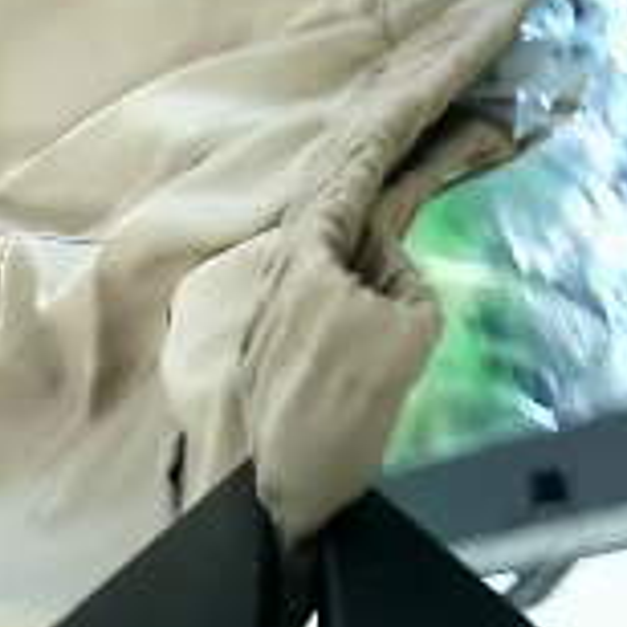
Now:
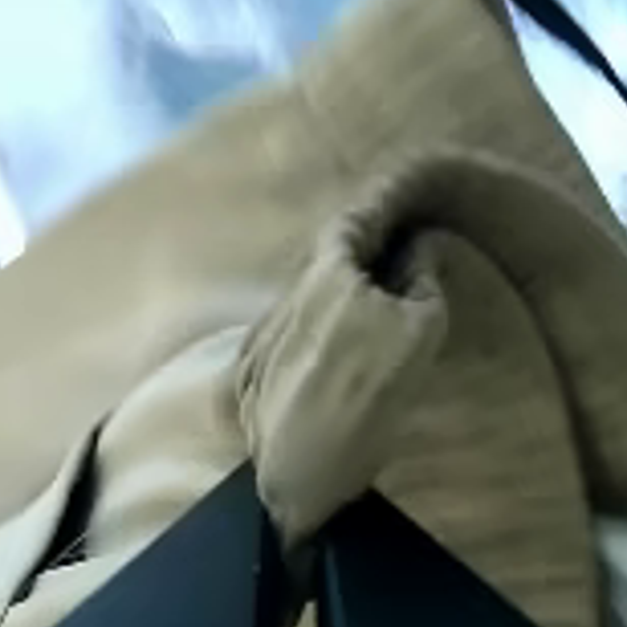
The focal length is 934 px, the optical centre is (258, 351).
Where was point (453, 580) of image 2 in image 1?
on the gripper
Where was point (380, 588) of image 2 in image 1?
on the gripper
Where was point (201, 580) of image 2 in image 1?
on the gripper
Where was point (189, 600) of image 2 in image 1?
on the gripper
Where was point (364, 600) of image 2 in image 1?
on the gripper
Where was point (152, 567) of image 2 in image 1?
on the gripper
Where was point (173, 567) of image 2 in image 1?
on the gripper
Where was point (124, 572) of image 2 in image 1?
on the gripper
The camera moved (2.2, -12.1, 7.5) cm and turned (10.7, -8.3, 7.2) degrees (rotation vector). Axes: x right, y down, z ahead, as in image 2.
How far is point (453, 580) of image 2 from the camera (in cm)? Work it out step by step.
Same point in image 1: it moves with the camera, so can't triangulate
Depth ≈ 11.4 cm
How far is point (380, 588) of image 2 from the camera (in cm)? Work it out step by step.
Same point in image 1: it moves with the camera, so can't triangulate
Depth ≈ 11.2 cm
